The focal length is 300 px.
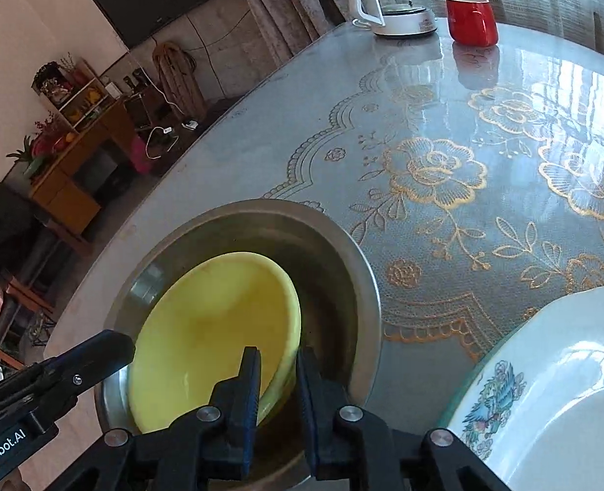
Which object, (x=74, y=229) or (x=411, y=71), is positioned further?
(x=74, y=229)

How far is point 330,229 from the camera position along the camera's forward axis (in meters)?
0.151

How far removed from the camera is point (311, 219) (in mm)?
159

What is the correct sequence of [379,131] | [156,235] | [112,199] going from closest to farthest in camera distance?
[379,131]
[156,235]
[112,199]

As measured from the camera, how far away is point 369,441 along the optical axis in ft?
0.206

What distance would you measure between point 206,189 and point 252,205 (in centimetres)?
16.5

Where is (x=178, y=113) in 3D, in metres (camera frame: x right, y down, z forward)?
(-0.785, -0.888, 1.726)

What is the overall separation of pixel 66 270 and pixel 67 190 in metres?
0.723

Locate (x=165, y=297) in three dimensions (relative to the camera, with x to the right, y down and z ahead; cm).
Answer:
(-8.2, 3.1, 16.6)

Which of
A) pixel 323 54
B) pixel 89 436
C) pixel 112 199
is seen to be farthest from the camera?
pixel 112 199

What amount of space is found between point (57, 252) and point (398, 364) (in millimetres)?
2954

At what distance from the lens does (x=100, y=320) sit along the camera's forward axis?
0.259m

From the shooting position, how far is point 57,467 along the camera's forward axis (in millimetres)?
159

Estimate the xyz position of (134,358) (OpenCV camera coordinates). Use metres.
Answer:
(-0.101, 0.067, 0.151)

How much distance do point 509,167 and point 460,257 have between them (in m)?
0.107

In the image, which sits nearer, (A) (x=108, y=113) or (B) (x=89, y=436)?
(B) (x=89, y=436)

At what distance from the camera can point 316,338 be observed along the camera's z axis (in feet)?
0.467

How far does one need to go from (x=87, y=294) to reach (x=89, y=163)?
279.1 cm

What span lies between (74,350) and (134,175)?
283.3 centimetres

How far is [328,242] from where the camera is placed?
148 mm

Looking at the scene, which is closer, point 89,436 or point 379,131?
point 89,436

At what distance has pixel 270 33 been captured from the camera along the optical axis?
3.318 feet

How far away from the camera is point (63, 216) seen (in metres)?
1.934
